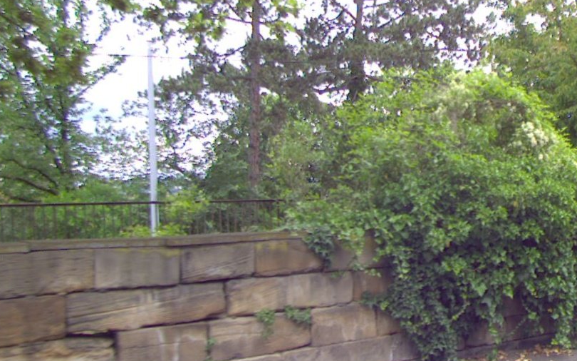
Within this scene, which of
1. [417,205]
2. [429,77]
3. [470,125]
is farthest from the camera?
[429,77]

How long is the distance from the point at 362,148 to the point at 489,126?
1387 millimetres

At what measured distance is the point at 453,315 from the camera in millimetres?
6084

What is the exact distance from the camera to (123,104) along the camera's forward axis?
28.0 meters

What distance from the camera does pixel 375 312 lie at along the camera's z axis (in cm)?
594

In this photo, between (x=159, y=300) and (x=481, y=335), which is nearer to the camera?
(x=159, y=300)

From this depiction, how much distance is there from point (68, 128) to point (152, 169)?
7.76 m

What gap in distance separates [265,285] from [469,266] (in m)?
1.88

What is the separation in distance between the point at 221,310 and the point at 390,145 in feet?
7.54

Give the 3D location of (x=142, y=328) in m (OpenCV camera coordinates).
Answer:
(-0.97, 0.96, 4.94)

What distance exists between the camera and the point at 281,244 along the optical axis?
5511 mm

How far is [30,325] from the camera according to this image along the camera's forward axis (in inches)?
181

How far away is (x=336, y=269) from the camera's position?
574 centimetres

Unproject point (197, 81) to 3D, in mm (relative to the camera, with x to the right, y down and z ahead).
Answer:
(-3112, -3342, 26280)

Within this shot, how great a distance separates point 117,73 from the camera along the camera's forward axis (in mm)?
28899

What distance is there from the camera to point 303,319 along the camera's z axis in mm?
5560

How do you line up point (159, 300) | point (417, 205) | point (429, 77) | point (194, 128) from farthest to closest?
point (194, 128) → point (429, 77) → point (417, 205) → point (159, 300)

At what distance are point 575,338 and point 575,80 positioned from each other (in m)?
7.64

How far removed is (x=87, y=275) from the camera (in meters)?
4.79

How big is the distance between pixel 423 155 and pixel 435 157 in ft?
1.80

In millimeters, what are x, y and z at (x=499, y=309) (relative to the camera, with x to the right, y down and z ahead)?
(2039, 1194, 6575)

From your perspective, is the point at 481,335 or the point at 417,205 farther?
the point at 481,335
